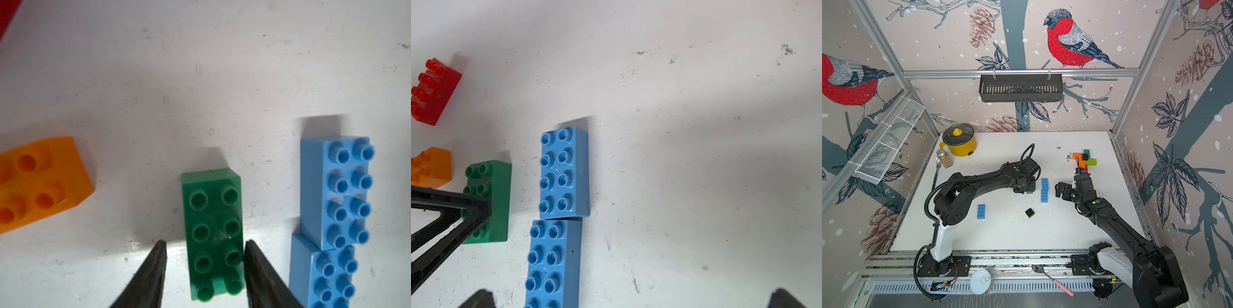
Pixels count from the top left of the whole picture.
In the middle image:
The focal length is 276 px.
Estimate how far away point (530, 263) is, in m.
0.192
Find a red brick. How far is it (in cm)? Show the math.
Pixel: (434, 91)
Edges: (417, 84), (448, 102)
Apparent size = √((448 - 417)² + (102 - 84)²) = 36 px
Physical size ≈ 3.8 cm
Distance from the camera = focal length · physical size / apparent size = 276 · 3.8 / 36 = 29.1 cm
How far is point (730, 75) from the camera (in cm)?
19.1
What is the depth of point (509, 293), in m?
0.222
